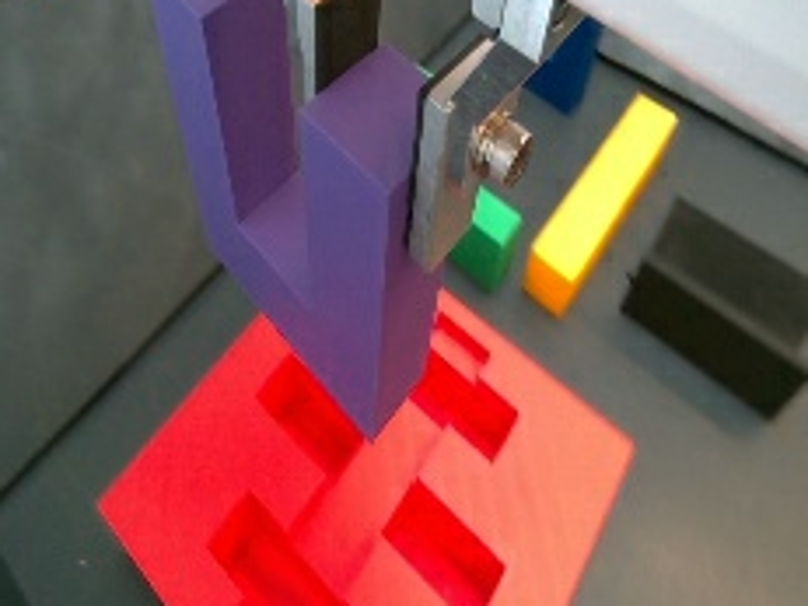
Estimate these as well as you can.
**right or left: to end up in the horizontal centre of the frame, which way does the yellow bar move? Format: JSON**
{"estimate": "left"}

**Seen from the camera, does the red board @ x=526, y=597 have to move closer or farther to get over to the green block @ x=491, y=229? Format: JSON**
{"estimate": "farther"}

**Would getting the red board @ x=526, y=597 to the yellow bar involve moving it closer to the camera or farther from the camera? Format: JSON**
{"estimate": "farther"}

**Which way does the green block @ x=491, y=229 have to go in the picture to reach the red board @ x=526, y=597? Up or down? Format: JSON**
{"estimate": "down"}

**Judging by the image, which way, down or up, should the red board @ x=526, y=597 go to reach the yellow bar? Format: JSON**
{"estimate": "up"}

**left or right: which way must the red board @ x=526, y=597 shift to be centred horizontally in the frame? Format: JSON**
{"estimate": "left"}

